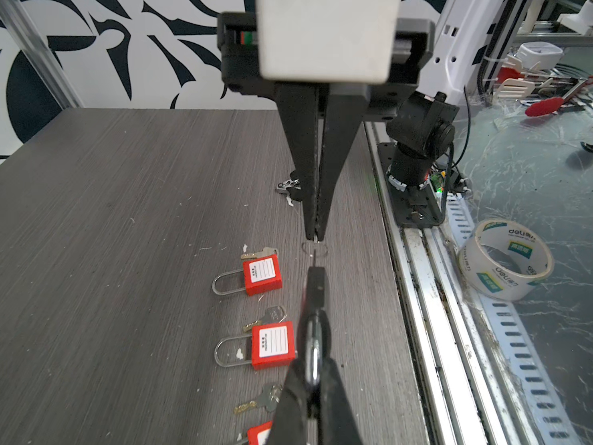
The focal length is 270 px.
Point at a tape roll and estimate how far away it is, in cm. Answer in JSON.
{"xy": [502, 284], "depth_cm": 31.5}
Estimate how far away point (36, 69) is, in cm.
60.9
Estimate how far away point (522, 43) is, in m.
0.819
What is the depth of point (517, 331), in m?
0.313
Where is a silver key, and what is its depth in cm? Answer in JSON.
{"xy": [267, 401], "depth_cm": 27.1}
